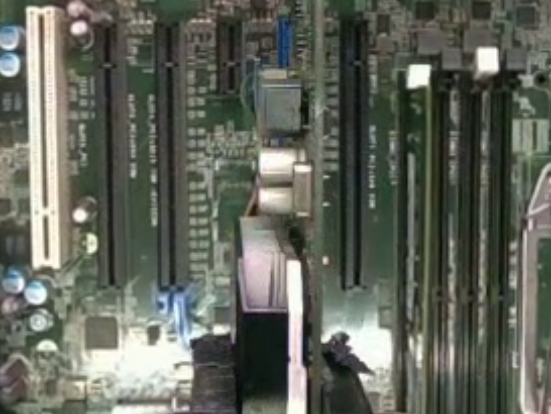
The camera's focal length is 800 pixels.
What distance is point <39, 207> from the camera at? 10.2 in.
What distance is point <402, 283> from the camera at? 10.9 in.
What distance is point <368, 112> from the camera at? 10.5 in.
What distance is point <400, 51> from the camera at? 10.4 in.
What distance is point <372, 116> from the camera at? 10.5 in.
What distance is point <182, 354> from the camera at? 11.1 in.
